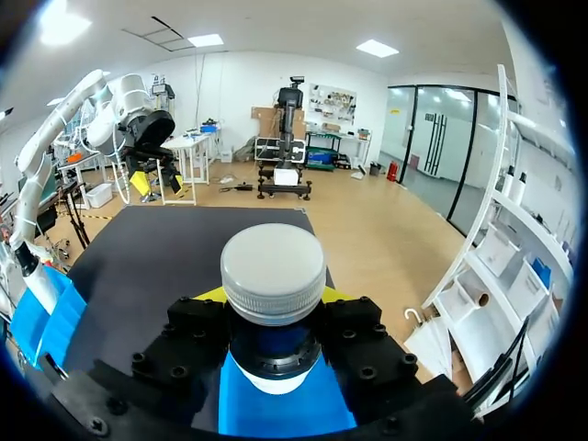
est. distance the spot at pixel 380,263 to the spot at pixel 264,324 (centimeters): 182
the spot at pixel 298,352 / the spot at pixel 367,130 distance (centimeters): 493
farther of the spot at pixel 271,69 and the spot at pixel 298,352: spot at pixel 271,69
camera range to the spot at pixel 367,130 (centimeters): 405
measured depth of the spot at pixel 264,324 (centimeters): 7
